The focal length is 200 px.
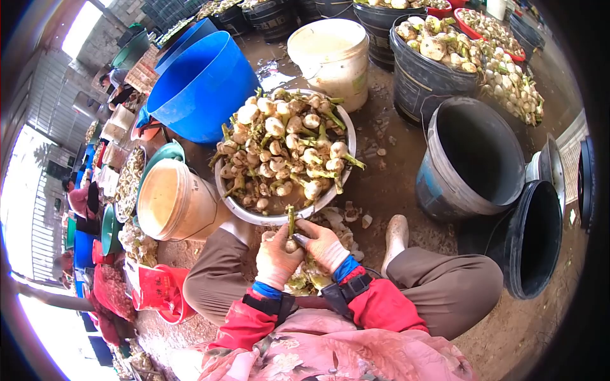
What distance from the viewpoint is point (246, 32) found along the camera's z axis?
1.360 metres

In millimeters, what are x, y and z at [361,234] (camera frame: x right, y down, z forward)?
(235, 176, 668)

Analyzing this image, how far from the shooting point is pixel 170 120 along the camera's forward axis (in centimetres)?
74.5

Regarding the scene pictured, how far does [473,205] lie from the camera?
11.92 inches

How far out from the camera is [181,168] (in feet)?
1.929

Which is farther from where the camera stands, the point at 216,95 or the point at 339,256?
the point at 216,95

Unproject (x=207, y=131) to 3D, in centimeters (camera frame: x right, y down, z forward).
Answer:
(-43.3, -26.3, 84.3)

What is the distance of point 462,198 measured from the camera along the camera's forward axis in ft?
1.058

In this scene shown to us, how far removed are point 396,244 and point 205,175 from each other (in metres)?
1.119

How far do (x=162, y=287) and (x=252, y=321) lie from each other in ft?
1.707

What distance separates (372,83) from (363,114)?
0.223 meters

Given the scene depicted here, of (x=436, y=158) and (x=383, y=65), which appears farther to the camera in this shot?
(x=383, y=65)

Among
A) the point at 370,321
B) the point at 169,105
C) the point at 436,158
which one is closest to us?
the point at 370,321

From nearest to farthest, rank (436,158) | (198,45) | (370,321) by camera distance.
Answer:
(370,321)
(436,158)
(198,45)

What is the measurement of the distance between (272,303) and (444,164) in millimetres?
472

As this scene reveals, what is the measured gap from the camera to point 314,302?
479 millimetres

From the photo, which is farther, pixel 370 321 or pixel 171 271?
pixel 171 271

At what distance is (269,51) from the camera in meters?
1.464

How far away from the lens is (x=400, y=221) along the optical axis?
585 mm

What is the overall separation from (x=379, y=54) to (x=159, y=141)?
72.78 inches

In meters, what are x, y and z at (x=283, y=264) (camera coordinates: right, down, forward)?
(-0.027, 0.157, 0.364)

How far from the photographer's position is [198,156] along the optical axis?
1.133 meters

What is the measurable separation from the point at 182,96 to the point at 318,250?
762mm
